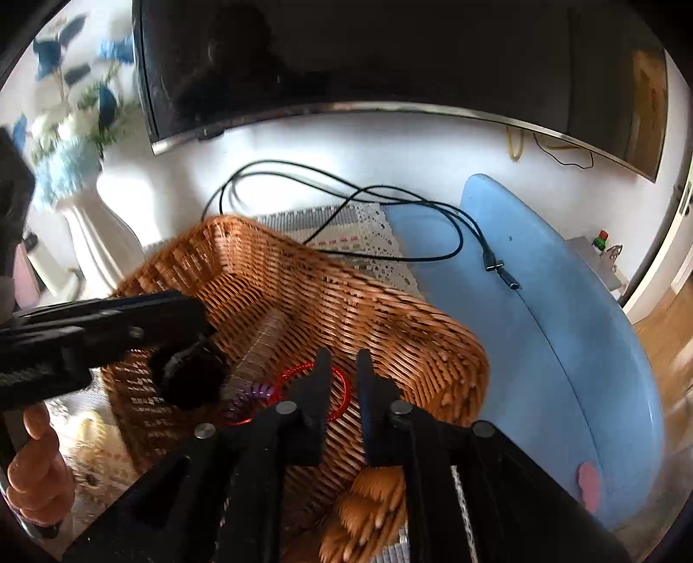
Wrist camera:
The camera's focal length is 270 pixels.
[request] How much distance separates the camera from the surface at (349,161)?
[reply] Roughly 33.7 centimeters
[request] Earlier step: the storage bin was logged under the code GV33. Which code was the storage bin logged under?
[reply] GV33
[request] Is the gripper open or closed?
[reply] Slightly open
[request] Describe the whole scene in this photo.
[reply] A gripper reaches over a brown wicker basket holding a few small items, with a black cable lying behind it. A large dark screen is on the white wall above, with a vase of blue and white flowers on the left and a smooth blue curved surface on the right. Part of a hand shows at the left edge.
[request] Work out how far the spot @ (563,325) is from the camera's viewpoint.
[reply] Roughly 18.4 centimeters
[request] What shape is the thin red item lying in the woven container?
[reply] It is a rounded loop, like a ring.
